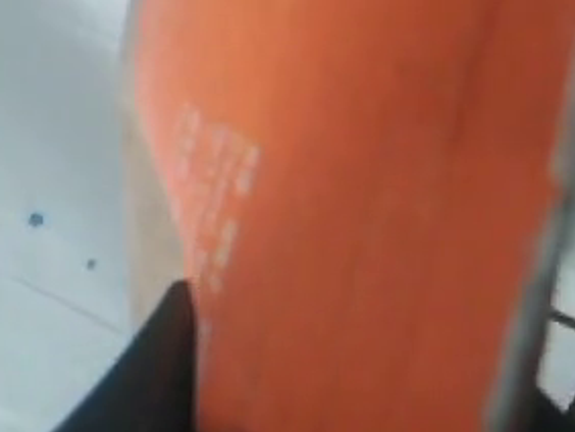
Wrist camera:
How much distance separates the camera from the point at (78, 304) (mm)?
596
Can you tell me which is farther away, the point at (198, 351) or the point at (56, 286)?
point at (56, 286)
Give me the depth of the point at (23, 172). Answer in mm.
562
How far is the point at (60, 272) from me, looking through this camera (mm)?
588
